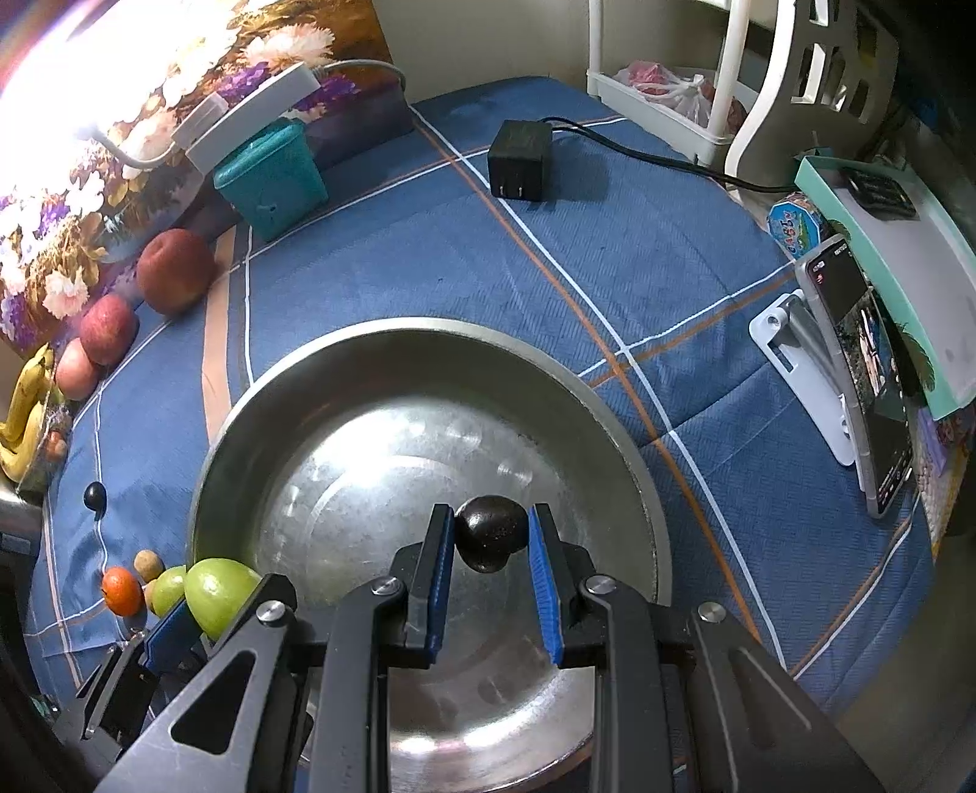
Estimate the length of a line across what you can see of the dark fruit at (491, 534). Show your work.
True size ≈ 2.8 cm
Opposite edges: (491, 495), (491, 572)
Apparent size = 572 - 495 = 77 px
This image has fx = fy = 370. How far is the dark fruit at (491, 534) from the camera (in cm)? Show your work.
Distance from the camera = focal length · true size / apparent size = 370 · 2.8 / 77 = 13.5 cm
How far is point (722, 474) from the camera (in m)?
0.162
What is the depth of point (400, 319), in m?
0.172
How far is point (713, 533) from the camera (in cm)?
15.3
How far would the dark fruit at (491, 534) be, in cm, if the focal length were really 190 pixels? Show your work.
Distance from the camera = focal length · true size / apparent size = 190 · 2.8 / 77 = 6.9 cm
